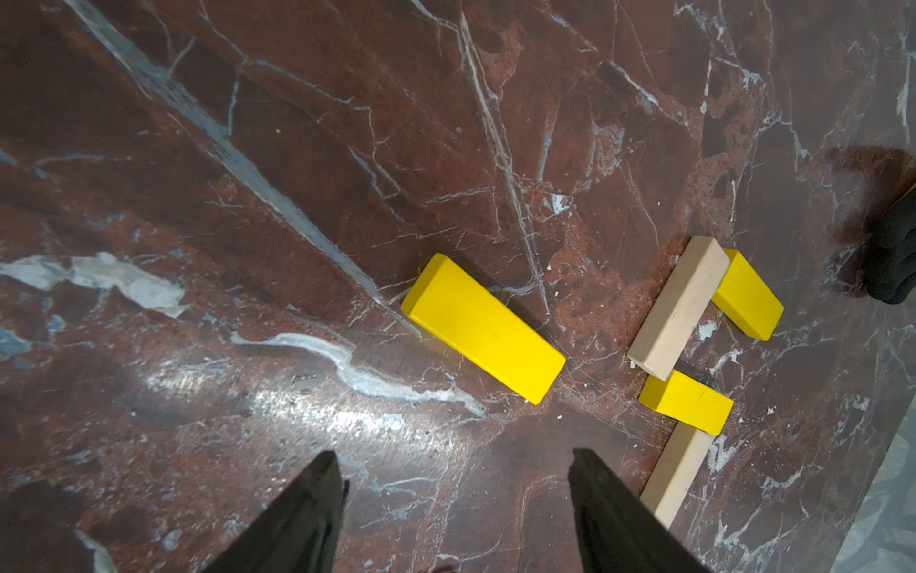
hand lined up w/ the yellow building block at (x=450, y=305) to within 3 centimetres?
Yes.
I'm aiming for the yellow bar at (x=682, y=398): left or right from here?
Right.
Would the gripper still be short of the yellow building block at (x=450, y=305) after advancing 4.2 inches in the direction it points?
No.
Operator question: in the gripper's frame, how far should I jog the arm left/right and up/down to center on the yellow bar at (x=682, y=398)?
Right by 16.0 centimetres, down by 8.2 centimetres.
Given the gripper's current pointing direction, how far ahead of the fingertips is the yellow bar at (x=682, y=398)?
10.6 centimetres.
